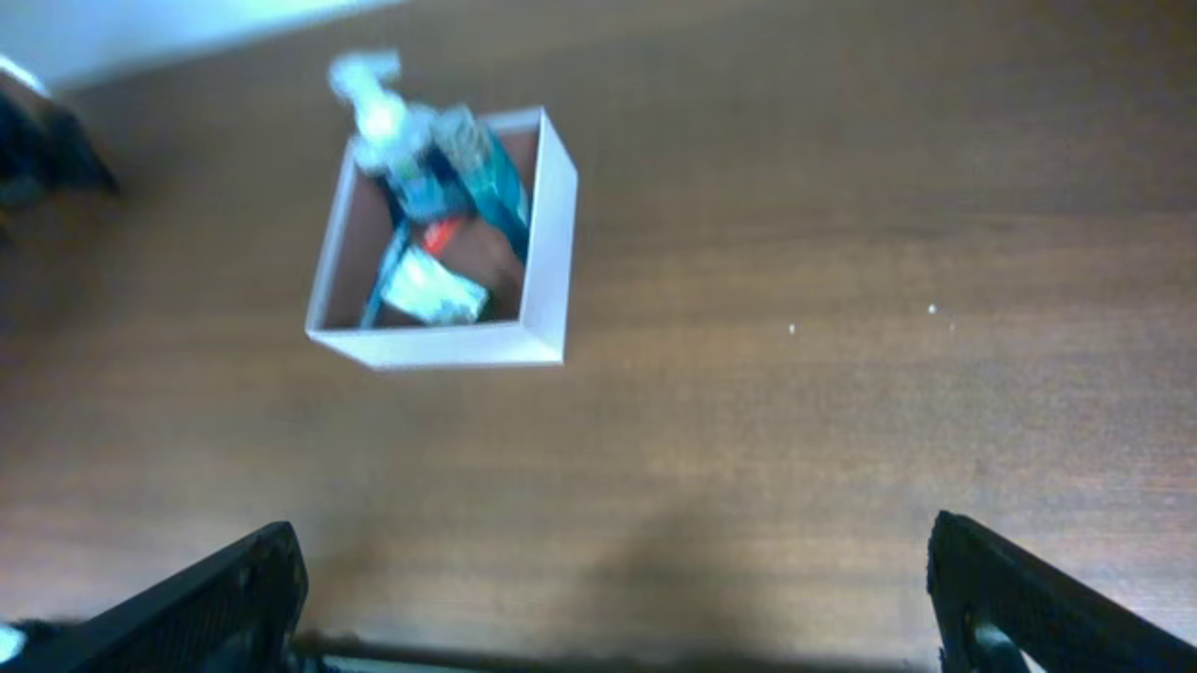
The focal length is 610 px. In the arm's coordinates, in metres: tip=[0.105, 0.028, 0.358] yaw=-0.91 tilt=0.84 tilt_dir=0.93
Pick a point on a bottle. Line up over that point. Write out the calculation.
Bottle: pixel (468, 143)
Spot straight below the gripper: (743, 571)
Offset right in the picture ≈ -0.151 m
Offset up in the picture ≈ 0.270 m
Picture right, in the arm's axes = (cos(yaw), sin(yaw)) = (cos(-0.91), sin(-0.91)) = (0.614, -0.790)
Picture up, in the arm's axes = (-sin(yaw), cos(yaw)) = (0.790, 0.614)
Move = offset right · picture right + offset up · picture up = -0.151 · (0.614, -0.790) + 0.270 · (0.790, 0.614) = (0.121, 0.285) m
Goal = tip + move = (0.105, 0.028) + (0.121, 0.285) = (0.226, 0.313) m
Length of the move = √(0.121² + 0.285²) = 0.310 m
Already lined up (within 0.02 m)? 0.310 ≥ 0.02, so no
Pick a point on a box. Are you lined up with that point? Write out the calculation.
Box: pixel (526, 339)
Spot straight below the gripper: (743, 571)
Offset right in the picture ≈ -0.146 m
Offset up in the picture ≈ 0.166 m
Picture right, in the arm's axes = (cos(yaw), sin(yaw)) = (cos(-0.91), sin(-0.91)) = (0.614, -0.790)
Picture up, in the arm's axes = (-sin(yaw), cos(yaw)) = (0.790, 0.614)
Move = offset right · picture right + offset up · picture up = -0.146 · (0.614, -0.790) + 0.166 · (0.790, 0.614) = (0.041, 0.217) m
Goal = tip + move = (0.105, 0.028) + (0.041, 0.217) = (0.146, 0.245) m
Length of the move = √(0.041² + 0.217²) = 0.221 m
Lined up (within 0.02 m)? 0.221 ≥ 0.02, so no
